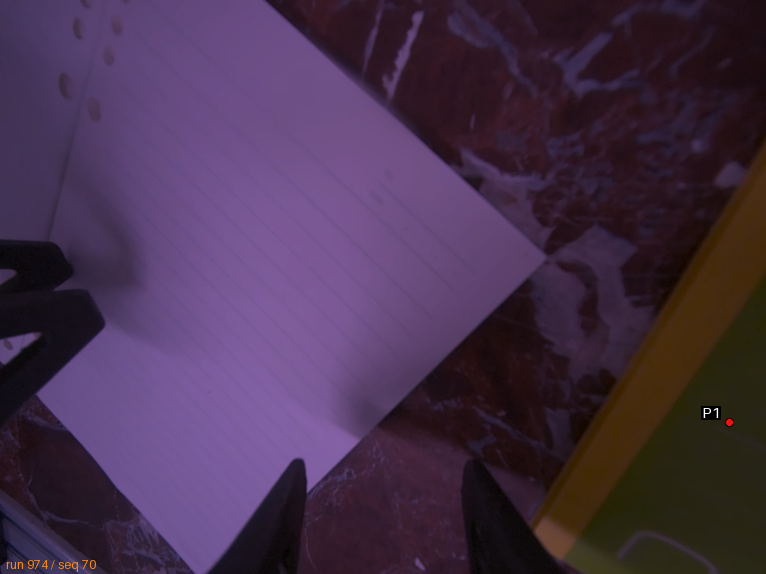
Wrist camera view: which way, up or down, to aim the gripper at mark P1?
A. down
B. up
B
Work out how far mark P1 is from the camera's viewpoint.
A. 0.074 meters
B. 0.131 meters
A
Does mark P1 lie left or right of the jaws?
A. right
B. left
A
